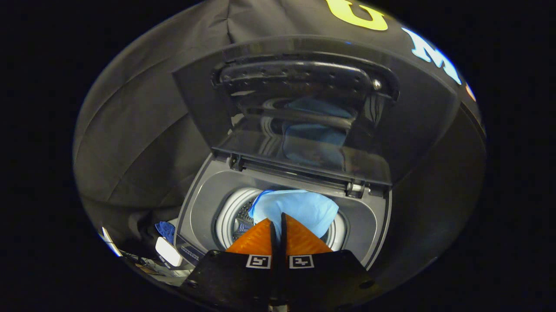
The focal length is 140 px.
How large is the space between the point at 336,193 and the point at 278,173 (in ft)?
0.33

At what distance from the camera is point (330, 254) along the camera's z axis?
0.07m

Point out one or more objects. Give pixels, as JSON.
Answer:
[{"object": "washing machine lid", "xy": [304, 130]}, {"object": "drum", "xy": [228, 212]}, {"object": "black booth wall", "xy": [130, 130]}, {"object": "light blue garment", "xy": [299, 208]}]

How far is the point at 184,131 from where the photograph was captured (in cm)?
52.4

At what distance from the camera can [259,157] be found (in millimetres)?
229

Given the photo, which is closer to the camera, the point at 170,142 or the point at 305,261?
the point at 305,261

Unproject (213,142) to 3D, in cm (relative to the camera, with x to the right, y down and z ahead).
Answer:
(-12.4, -4.0, 23.5)

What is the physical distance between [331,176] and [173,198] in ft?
2.79

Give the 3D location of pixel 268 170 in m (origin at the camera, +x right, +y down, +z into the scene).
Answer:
(-0.022, 0.016, 0.238)

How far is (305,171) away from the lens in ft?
0.71

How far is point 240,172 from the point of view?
23.9 cm

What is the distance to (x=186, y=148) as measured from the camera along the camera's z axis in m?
0.58

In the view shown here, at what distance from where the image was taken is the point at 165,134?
0.45 meters

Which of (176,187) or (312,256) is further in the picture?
(176,187)

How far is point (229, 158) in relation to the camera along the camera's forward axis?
245 millimetres

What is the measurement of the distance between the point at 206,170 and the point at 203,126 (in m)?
0.10

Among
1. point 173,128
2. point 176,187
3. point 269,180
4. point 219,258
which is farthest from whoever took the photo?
point 176,187

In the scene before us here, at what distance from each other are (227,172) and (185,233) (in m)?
0.16
